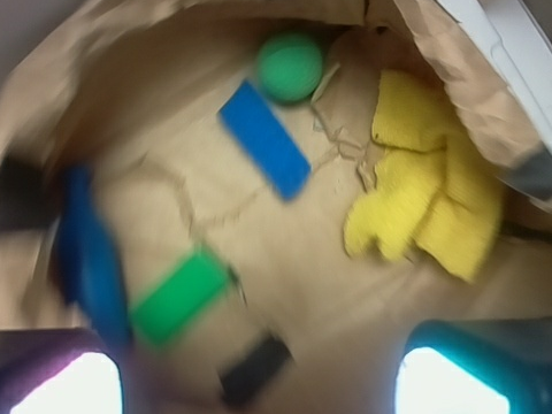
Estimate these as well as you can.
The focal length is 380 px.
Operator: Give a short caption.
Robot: Colourful objects on brown paper
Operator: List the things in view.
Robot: There is a green ball, a blue block, a green block, a small black object, a blurry blue object, a yellow cloth-like item, crumpled brown paper and parts of the gripper.
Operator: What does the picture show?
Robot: A gripper's view looks down on a brown, papery surface scattered with colourful blocks, a green ball and a crumpled yellow cloth-like item.
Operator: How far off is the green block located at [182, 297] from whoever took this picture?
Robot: 21.8 centimetres.
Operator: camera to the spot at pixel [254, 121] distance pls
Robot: 22.7 centimetres.
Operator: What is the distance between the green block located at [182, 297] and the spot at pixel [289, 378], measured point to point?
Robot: 8.7 centimetres.
